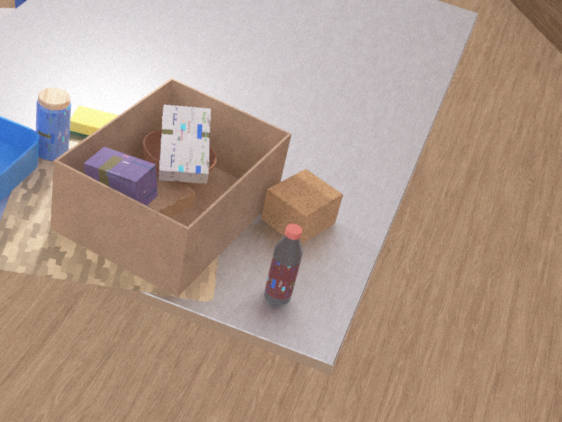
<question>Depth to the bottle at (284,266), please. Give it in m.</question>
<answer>1.86</answer>
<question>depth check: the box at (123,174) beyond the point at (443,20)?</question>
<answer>nope</answer>
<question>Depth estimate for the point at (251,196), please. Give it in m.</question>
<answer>2.02</answer>
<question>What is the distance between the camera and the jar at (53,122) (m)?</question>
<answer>2.07</answer>
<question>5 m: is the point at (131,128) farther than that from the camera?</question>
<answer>nope</answer>
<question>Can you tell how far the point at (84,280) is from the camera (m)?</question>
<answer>1.88</answer>
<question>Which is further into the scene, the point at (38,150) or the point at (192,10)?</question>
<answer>point at (192,10)</answer>
